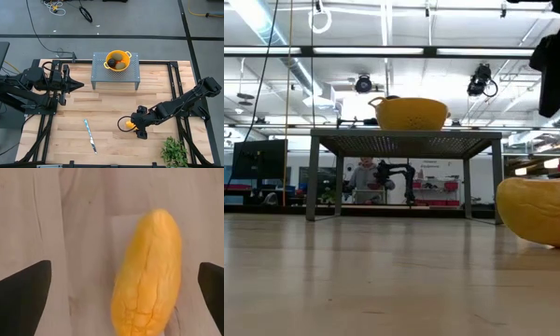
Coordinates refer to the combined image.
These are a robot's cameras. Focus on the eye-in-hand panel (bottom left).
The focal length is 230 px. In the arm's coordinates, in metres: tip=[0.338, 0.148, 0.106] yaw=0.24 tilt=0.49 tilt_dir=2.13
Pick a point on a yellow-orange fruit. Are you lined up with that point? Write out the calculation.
Yellow-orange fruit: at (146, 278)
Where the gripper would land: (135, 264)
Offset right in the image ≈ 0.009 m
Offset up in the image ≈ -0.009 m
Image right, in the arm's axes = (cos(yaw), sin(yaw)) = (cos(0.24), sin(0.24)) = (0.971, 0.238)
Image up, in the arm's axes = (-sin(yaw), cos(yaw)) = (-0.238, 0.971)
Move = offset right · image right + offset up · image up = 0.009 · (0.971, 0.238) + (-0.009) · (-0.238, 0.971) = (0.011, -0.007) m
Target = tip + move = (0.338, 0.148) + (0.011, -0.007) = (0.349, 0.141) m
Distance to move = √(0.011² + (-0.007)²) = 0.013 m
Lined up (within 0.02 m)? 0.013 < 0.02, so yes
